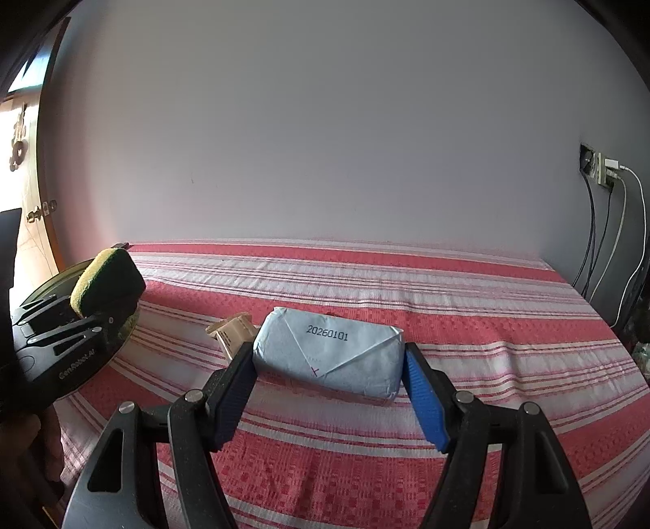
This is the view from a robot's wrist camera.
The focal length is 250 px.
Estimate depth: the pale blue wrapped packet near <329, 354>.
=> About 0.103 m.
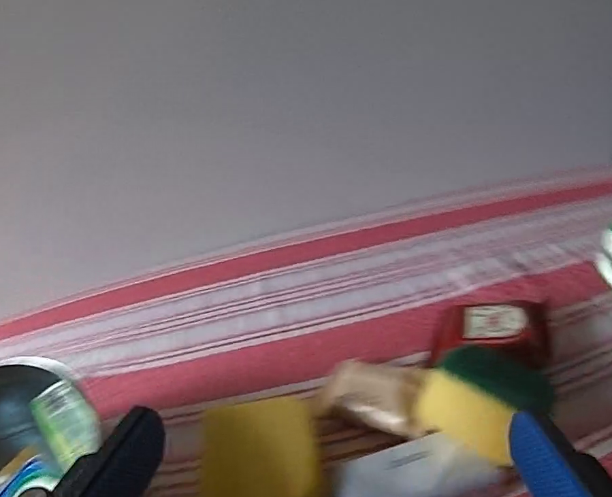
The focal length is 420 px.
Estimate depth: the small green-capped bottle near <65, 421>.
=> About 0.170 m.
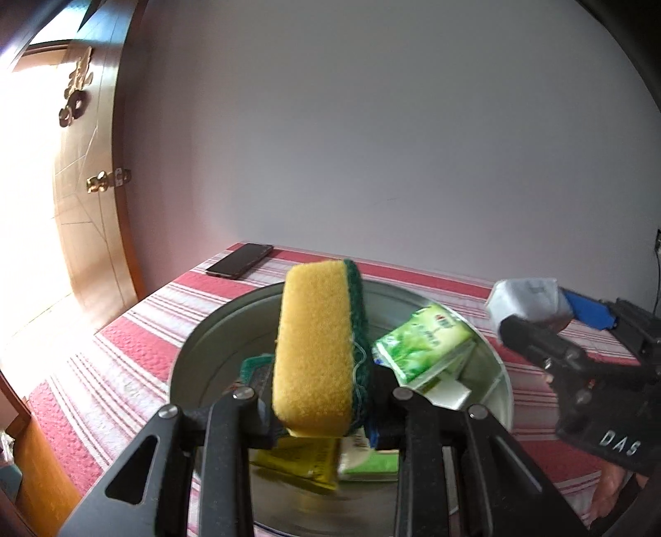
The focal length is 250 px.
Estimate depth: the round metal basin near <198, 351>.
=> About 0.198 m.
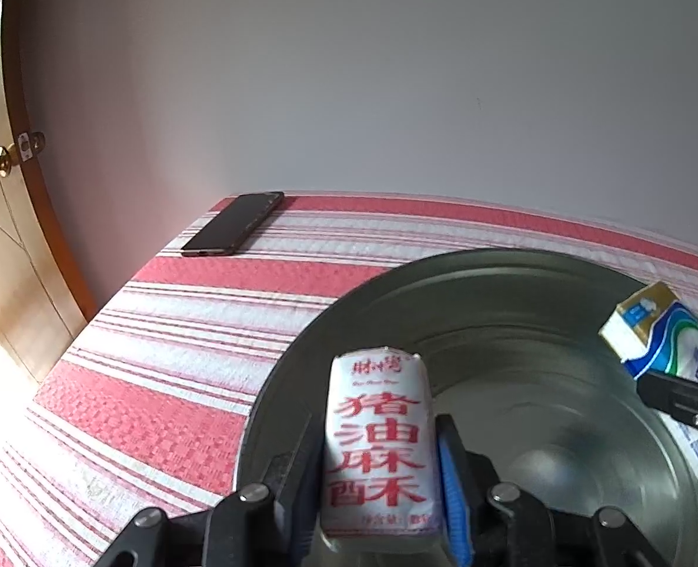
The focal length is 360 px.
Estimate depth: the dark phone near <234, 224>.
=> About 0.410 m.
